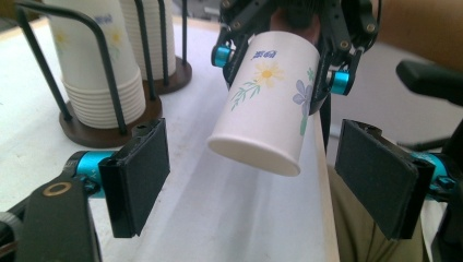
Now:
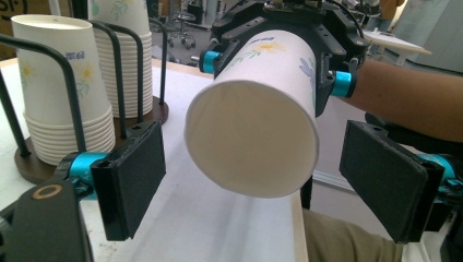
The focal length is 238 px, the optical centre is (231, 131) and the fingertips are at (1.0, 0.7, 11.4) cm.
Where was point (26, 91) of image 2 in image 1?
[62, 58]
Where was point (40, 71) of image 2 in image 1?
[74, 38]
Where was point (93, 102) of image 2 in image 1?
[123, 66]
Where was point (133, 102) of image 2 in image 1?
[159, 63]
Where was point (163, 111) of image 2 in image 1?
[186, 72]
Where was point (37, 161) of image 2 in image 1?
[79, 124]
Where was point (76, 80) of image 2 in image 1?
[108, 44]
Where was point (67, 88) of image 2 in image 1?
[100, 54]
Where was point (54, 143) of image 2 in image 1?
[92, 107]
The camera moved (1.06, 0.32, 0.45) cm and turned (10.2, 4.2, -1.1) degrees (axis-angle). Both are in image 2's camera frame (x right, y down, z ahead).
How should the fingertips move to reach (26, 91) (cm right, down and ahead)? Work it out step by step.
Match in image 1: (62, 58)
Lens distortion: small
With the camera's turn undone = (62, 58) rotated by (-10.2, -4.2, 1.1) degrees = (43, 96)
Shift in x = 43 - 26 = 17 px
Pixels from centre = 43 - 231 = -188 px
Depth = (focal length * move right - pixels from centre * move ahead) / shift = (238 * 1.06 - (-188) * 0.45) / 17 = (252.28 - (-84.6)) / 17 = 336.88 / 17 = 19.8 cm
Right of the camera ≈ -17.3 cm
Down from the camera ≈ -3.4 cm
From the fingertips = (right, down, depth) - fingertips = (-17.3, -3.4, 19.8) - (1.0, 0.7, 11.4) = (-18.3, -4.1, 8.4) cm
If I closed now, would that point be between the fingertips? no
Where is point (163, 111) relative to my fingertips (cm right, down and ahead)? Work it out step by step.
Match in image 1: (186, 72)
Lens distortion: small
With the camera's turn undone = (186, 72) rotated by (-10.2, -4.2, 1.1) degrees = (170, 114)
Shift in x = 170 - 163 = 7 px, too small to triangulate
Estimated depth ≈ 35.2 cm
Right of the camera ≈ -10.2 cm
Down from the camera ≈ -2.8 cm
From the fingertips = (right, down, depth) - fingertips = (-10.2, -2.8, 35.2) - (1.0, 0.7, 11.4) = (-11.2, -3.5, 23.8) cm
If I closed now, would that point be between the fingertips? no
